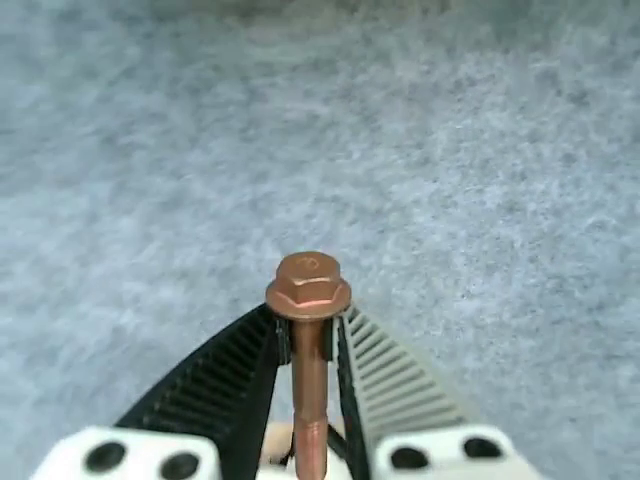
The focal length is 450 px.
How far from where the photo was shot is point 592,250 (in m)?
0.14

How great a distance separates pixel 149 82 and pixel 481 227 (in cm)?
10.5

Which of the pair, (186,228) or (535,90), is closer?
(535,90)

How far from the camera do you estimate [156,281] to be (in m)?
0.16

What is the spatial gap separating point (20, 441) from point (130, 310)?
105 mm

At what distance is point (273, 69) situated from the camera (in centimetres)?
11.8

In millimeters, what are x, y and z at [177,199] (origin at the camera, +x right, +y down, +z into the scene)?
(-41, -11, 139)

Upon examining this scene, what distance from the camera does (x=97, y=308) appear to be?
16.3cm

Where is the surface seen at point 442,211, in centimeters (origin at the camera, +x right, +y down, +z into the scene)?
(4.0, -0.7, 13.9)

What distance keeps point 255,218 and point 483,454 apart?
9.1 centimetres

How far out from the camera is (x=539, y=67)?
0.379 feet

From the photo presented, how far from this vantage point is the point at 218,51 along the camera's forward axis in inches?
4.56

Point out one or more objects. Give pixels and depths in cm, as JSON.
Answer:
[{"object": "copper bolt", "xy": [308, 301], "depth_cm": 10.7}]

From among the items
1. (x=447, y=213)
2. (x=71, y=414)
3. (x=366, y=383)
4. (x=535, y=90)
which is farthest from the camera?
(x=71, y=414)

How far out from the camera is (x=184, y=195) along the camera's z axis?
13.8cm

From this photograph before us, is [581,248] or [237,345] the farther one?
[581,248]

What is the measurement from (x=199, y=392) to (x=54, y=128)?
0.289 feet

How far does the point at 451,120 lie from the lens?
0.12 meters
